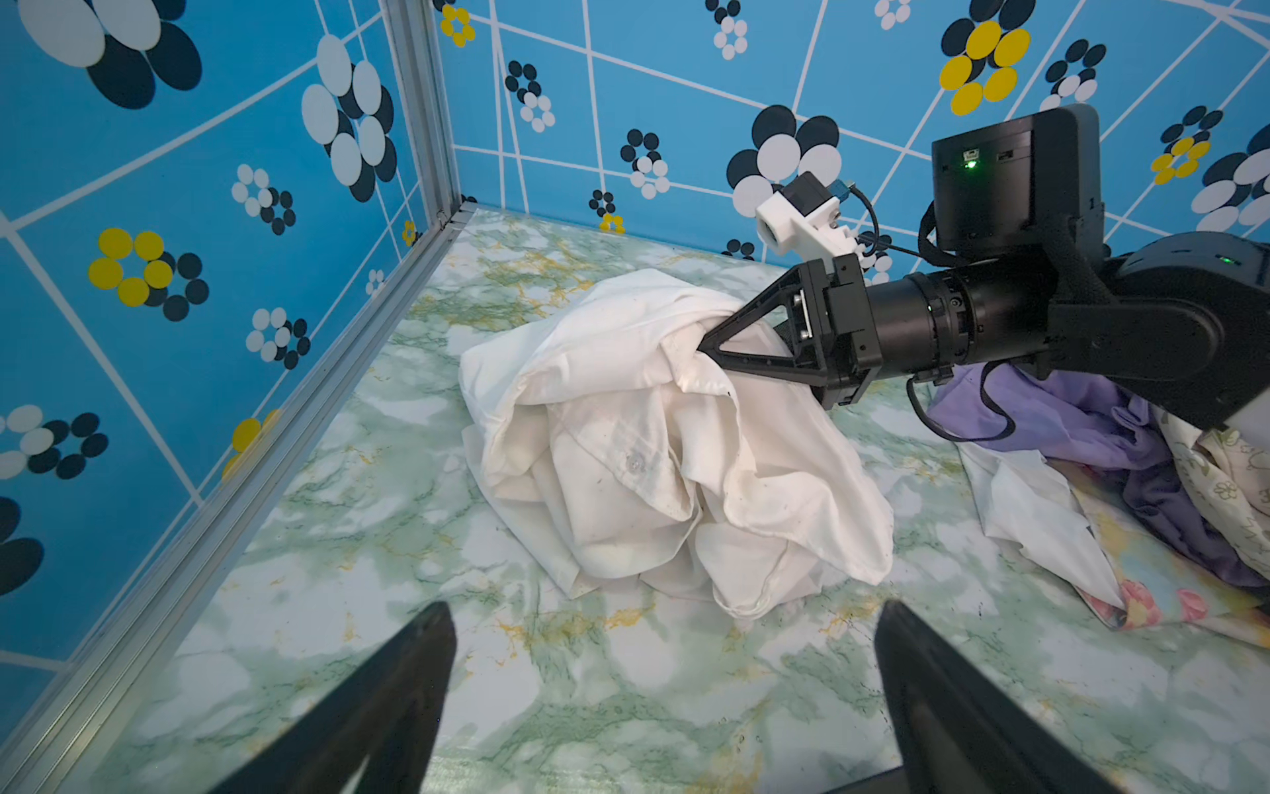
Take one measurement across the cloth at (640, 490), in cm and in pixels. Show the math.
Actual size ≈ 21.2 cm
Opposite edges: (543, 566), (782, 381)
Size in pixels = √((782 − 543)² + (566 − 381)²) = 302 px
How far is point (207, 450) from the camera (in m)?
0.349
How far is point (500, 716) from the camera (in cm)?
26.9
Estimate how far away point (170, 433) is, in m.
0.318
